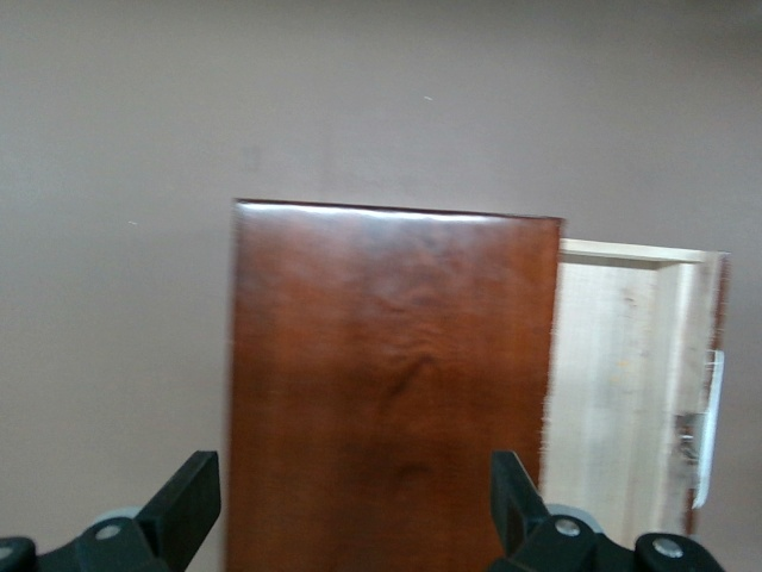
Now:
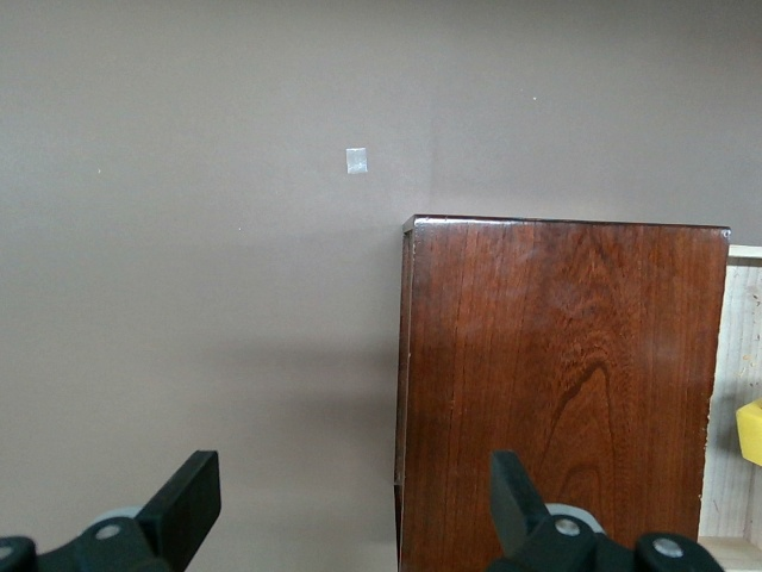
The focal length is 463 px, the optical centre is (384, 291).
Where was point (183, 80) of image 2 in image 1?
[80, 74]
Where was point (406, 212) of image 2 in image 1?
hidden
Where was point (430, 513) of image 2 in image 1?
[251, 508]
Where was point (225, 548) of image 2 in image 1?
hidden
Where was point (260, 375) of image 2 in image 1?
[148, 370]
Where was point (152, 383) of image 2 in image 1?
[41, 374]
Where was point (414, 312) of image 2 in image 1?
[235, 298]
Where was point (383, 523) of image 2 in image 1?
hidden
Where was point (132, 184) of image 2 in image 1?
[28, 174]
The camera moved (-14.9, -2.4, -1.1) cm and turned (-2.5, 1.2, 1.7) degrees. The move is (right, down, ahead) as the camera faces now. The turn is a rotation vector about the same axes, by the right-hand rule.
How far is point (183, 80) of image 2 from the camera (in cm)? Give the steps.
Same point in image 1: (80, 74)
Lens distortion: small
Corrected for the turn = (80, 74) rotated by (2.5, -1.2, -1.7) degrees = (52, 55)
Disparity in x = 52 - 183 = -131 px
Pixels from centre = 52 - 384 = -332 px
Depth = (focal length * move right - pixels from centre * move ahead) / disparity = (463 * (-14.9) - (-332) * (-1.1)) / (-131) = (-6898.7 - 365.2) / (-131) = -7263.9 / (-131) = 55.4 cm
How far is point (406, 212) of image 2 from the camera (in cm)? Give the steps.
Same point in image 1: hidden, so can't triangulate
Depth ≈ 57.0 cm
